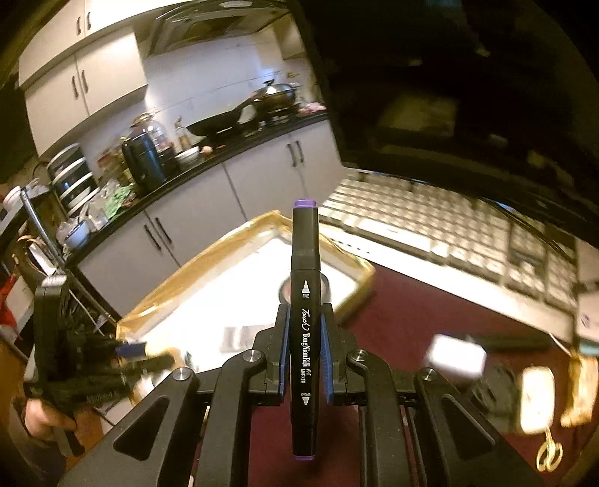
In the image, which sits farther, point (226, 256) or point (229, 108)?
point (229, 108)

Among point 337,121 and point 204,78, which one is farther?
point 204,78

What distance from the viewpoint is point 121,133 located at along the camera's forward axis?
0.790m

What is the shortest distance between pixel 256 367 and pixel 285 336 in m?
0.023

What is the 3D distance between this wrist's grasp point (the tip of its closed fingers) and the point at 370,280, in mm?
109

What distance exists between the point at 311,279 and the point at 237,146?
906 mm

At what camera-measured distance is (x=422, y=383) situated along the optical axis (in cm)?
6.2

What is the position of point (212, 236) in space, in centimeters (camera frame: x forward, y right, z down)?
(91.0, -37.0, -7.2)

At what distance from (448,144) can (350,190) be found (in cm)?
16.4

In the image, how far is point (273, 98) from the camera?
1035 mm

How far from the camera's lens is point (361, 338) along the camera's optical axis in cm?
19.6

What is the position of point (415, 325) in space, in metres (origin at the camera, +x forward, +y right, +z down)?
(0.189, 0.107, 0.067)

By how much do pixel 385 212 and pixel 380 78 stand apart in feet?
0.605

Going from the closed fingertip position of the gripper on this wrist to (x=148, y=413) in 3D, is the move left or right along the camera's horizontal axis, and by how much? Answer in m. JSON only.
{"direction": "left", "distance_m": 0.047}

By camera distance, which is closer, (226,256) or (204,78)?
(226,256)

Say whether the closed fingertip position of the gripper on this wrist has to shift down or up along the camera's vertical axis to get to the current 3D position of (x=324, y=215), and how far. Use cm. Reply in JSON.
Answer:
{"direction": "up", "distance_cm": 8.9}

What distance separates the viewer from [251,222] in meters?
0.308

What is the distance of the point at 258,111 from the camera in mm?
1110

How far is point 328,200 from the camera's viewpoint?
0.342 metres

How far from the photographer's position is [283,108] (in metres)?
1.111

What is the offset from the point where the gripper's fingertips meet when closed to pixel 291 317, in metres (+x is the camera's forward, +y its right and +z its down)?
(-0.027, -0.006, -0.007)

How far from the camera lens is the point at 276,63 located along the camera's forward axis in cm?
117.3

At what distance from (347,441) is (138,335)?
0.259 meters

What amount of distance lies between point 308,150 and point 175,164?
0.637 m

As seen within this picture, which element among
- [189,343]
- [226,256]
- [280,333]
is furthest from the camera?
[226,256]

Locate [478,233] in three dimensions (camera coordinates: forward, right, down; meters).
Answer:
(0.210, 0.208, -0.024)

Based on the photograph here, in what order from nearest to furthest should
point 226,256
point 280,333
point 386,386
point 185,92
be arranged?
point 386,386 → point 280,333 → point 226,256 → point 185,92
